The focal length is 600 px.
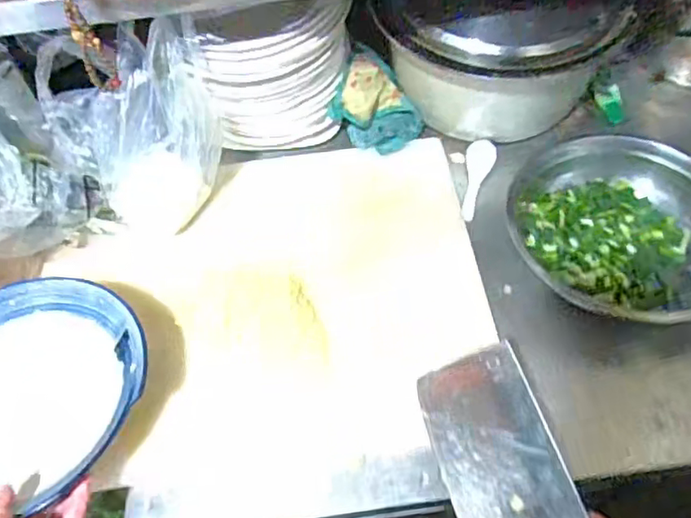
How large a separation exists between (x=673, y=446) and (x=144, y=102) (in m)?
0.676

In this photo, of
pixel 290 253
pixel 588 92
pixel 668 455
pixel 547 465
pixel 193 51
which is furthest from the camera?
pixel 588 92

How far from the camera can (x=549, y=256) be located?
0.695m

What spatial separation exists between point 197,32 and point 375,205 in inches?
11.61

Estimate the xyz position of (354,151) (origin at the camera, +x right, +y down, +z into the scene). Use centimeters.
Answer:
(1.3, -14.5, 80.9)

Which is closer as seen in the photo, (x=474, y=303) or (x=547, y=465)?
(x=547, y=465)

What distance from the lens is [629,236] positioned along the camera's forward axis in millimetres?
716

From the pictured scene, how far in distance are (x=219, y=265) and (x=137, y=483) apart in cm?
24.8

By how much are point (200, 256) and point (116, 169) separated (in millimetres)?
150

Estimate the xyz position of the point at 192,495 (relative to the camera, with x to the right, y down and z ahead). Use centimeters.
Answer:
(-15.3, 23.7, 59.8)

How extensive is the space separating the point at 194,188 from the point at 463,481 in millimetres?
437

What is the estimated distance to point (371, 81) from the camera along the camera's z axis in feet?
2.560

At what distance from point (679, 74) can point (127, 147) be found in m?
0.749

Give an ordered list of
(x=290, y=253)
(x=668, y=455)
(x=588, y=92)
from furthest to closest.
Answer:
(x=588, y=92)
(x=290, y=253)
(x=668, y=455)

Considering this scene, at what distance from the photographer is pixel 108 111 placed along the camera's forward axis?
2.258 feet

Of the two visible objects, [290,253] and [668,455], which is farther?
[290,253]

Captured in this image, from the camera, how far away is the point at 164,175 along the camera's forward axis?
2.318 feet

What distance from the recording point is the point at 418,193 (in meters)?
0.775

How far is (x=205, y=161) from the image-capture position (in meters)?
0.709

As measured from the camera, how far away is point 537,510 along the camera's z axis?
481mm

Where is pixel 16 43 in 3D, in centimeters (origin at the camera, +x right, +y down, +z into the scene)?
(-41.8, -27.4, 75.9)

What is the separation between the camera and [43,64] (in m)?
0.710

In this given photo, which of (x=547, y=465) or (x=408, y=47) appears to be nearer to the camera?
(x=547, y=465)
